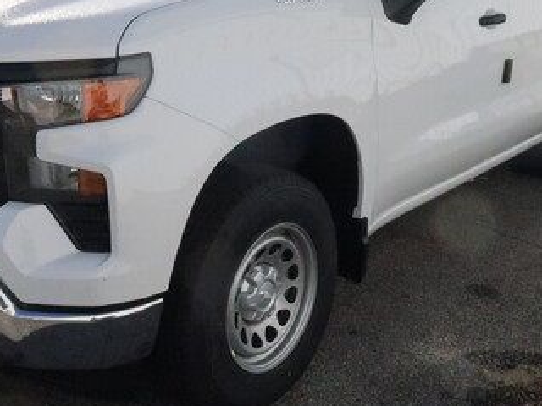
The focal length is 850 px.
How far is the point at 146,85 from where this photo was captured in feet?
7.39

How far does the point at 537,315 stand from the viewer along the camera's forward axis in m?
3.89

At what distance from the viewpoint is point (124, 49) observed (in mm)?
2203

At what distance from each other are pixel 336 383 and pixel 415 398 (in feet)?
0.94

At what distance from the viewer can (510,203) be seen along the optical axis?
18.2 feet

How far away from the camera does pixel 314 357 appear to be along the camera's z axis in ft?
11.1

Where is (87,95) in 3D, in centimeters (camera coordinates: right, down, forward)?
(-48, -28, 219)

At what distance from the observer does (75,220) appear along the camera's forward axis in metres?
2.24

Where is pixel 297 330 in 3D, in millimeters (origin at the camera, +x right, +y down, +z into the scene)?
(90, 443, 3028)

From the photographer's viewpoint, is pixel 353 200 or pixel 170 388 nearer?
pixel 170 388

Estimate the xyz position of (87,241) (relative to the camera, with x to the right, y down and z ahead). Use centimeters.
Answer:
(-49, 10, 226)

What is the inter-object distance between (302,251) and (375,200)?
18.3 inches

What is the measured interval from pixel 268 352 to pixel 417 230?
2.17 metres

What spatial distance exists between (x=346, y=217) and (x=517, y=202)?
2.66 m

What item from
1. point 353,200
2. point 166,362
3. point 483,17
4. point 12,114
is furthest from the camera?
point 483,17

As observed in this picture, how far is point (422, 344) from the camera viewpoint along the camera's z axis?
3543mm

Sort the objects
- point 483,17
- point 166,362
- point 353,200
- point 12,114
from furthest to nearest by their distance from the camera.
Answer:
point 483,17 > point 353,200 > point 166,362 > point 12,114

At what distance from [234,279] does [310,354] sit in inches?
24.4

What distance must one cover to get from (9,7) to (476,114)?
7.63ft

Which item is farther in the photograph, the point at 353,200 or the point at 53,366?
the point at 353,200

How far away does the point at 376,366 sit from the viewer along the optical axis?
3.34 meters

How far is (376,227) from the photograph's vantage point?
3.45 metres

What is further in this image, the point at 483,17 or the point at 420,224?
the point at 420,224
